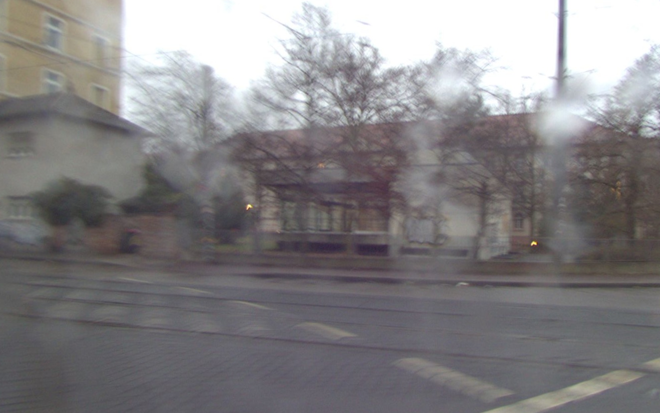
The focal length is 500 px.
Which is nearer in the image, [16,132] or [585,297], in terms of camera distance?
[585,297]

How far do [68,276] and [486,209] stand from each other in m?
19.5

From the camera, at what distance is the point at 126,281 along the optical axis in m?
13.1

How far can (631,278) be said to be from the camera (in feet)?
54.0

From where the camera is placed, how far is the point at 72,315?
8097 mm

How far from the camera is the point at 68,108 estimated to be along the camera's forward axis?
2498 cm

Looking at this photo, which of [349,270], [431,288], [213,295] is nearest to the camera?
[213,295]

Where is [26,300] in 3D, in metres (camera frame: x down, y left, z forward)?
(1.70, 5.71, 9.41)

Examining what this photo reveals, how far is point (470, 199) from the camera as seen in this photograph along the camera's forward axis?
2652 centimetres

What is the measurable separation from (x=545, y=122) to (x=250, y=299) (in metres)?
41.0

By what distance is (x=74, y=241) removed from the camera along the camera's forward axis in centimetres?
2460

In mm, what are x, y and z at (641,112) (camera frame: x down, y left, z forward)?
(-3975, -13753, 21788)

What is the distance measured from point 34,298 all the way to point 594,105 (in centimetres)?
2108

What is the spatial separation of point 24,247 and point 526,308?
24143mm

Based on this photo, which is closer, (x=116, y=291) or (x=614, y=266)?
(x=116, y=291)

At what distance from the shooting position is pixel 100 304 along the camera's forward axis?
30.0 ft

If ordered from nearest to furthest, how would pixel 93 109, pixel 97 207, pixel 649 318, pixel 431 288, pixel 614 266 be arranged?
pixel 649 318 → pixel 431 288 → pixel 614 266 → pixel 97 207 → pixel 93 109

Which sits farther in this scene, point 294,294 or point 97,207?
point 97,207

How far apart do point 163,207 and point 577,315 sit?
65.7 feet

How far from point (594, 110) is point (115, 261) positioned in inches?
804

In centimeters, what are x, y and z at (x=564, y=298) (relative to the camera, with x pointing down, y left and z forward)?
(203, -535, 1115)

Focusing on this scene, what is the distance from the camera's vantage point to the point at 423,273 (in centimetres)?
1620

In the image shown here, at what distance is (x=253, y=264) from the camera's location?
61.7ft
